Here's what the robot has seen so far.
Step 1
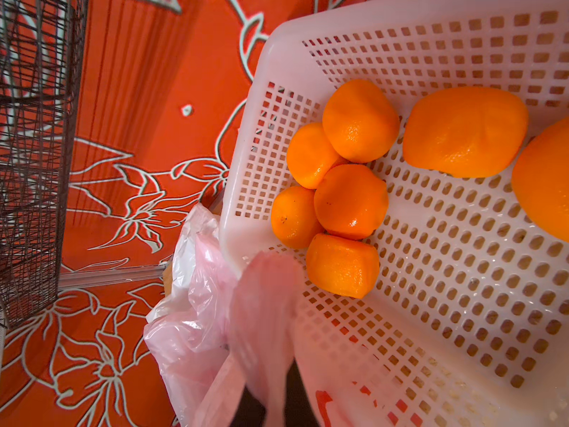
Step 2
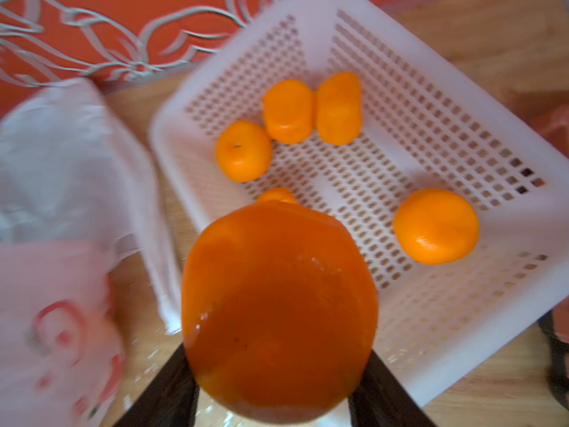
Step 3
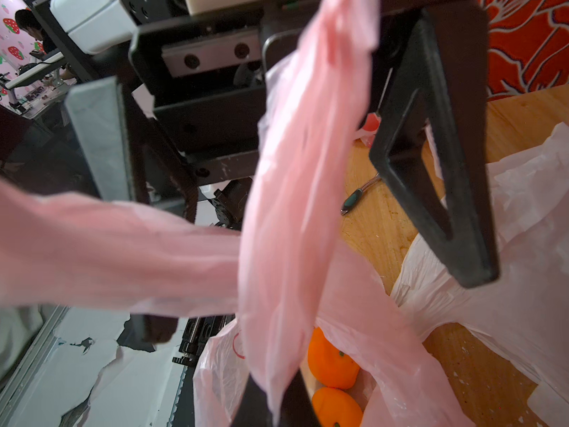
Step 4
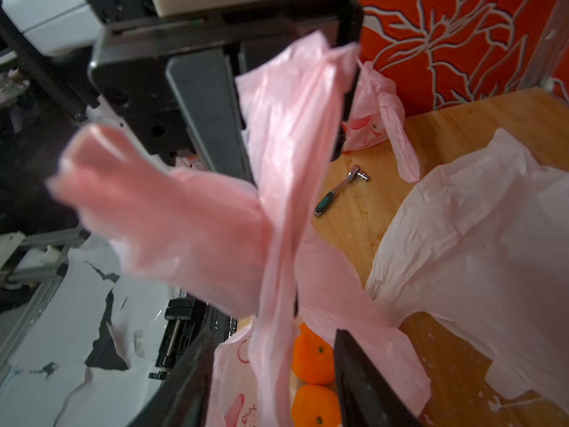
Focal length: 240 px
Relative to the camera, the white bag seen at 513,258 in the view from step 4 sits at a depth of 37.7 cm.
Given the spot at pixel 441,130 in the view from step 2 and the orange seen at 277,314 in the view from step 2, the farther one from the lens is the spot at pixel 441,130 in the view from step 2.
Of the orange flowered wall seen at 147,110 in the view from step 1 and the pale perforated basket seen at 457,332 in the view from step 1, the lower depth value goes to the pale perforated basket.
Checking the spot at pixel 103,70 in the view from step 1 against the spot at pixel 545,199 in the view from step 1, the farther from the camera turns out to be the spot at pixel 103,70 in the view from step 1.
